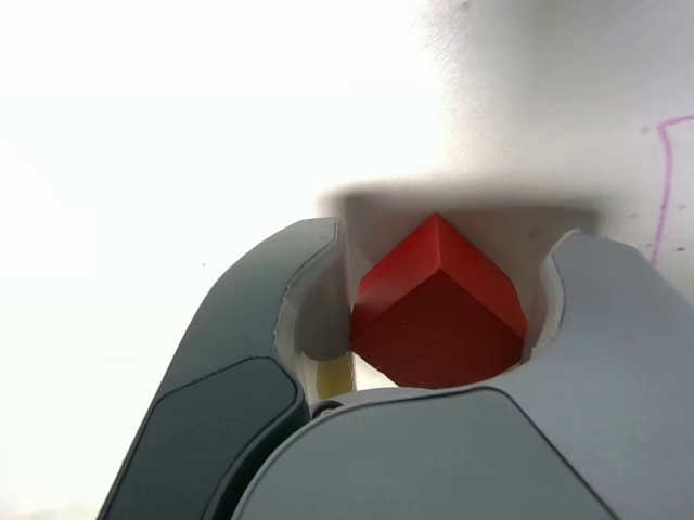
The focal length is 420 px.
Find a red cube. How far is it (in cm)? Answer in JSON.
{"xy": [440, 319], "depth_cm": 11.7}
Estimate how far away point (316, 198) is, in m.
0.15
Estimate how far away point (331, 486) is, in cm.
5.2
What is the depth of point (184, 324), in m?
0.21
